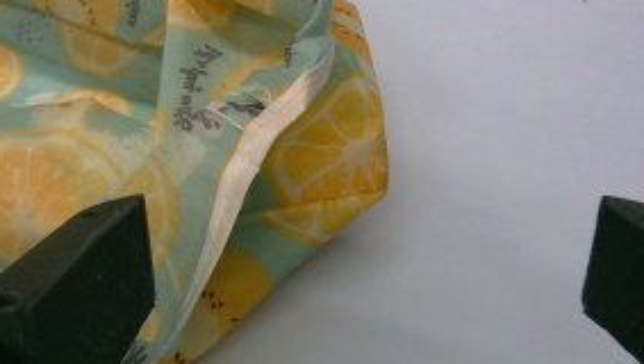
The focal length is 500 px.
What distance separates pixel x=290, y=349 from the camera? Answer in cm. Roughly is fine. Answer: 14
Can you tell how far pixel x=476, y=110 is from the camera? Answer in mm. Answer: 208
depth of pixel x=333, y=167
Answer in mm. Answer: 142
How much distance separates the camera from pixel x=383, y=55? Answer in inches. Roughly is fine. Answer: 9
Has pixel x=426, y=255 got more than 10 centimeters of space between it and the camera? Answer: Yes
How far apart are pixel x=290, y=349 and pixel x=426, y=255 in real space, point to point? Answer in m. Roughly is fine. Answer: 0.05
